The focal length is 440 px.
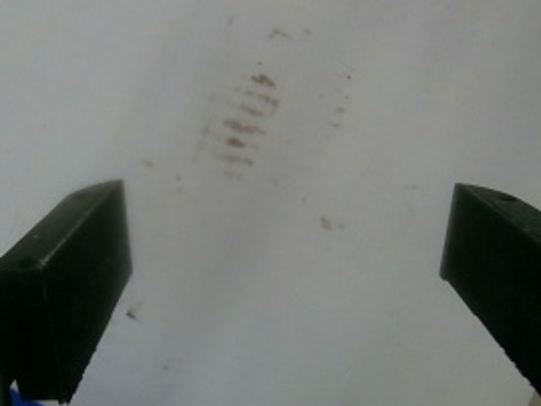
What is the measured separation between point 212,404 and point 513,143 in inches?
10.19

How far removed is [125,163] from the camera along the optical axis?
292mm

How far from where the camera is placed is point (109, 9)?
0.293 meters

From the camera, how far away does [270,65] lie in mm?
290

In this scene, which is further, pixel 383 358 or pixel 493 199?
pixel 383 358

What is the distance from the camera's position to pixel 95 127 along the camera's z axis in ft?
0.960

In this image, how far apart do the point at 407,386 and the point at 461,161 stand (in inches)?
5.85

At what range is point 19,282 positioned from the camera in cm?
6.6

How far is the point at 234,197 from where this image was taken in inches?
11.41

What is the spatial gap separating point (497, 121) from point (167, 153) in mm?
216

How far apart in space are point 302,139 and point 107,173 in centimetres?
13.4

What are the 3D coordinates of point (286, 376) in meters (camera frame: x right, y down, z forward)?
(0.010, 0.113, 0.288)

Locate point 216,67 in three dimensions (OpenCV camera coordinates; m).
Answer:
(-0.037, -0.092, 0.291)

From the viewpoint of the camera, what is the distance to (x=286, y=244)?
0.289 meters

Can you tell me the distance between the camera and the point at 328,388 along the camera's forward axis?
0.288m

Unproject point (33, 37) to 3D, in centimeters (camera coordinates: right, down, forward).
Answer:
(-16.7, -11.7, 29.4)

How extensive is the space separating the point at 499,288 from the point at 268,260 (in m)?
0.208

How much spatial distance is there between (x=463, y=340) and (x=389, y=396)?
60 mm

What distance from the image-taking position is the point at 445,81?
28.8cm

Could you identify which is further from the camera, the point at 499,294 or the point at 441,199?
the point at 441,199

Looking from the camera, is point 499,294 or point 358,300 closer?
point 499,294
